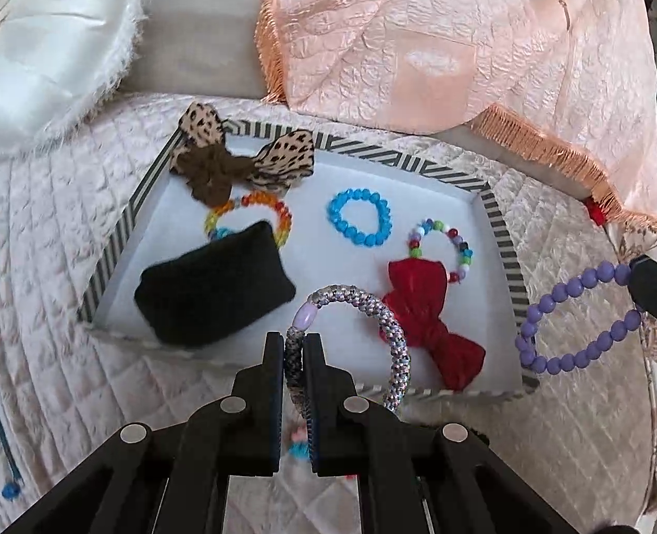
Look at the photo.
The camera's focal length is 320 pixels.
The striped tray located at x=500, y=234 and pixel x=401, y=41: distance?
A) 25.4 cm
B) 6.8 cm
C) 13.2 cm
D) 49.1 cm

A

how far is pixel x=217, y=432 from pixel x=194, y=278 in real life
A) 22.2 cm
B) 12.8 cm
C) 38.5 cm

B

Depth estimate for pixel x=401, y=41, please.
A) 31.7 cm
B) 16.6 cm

A

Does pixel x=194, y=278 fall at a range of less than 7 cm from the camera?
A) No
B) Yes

A

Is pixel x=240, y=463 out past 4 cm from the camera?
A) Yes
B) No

A

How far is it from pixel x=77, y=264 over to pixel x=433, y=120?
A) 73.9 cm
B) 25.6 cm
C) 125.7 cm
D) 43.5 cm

D

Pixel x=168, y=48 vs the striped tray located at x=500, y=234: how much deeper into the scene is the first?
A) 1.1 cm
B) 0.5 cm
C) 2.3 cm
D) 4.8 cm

D

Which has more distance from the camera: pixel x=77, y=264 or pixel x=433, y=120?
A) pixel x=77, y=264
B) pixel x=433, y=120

B

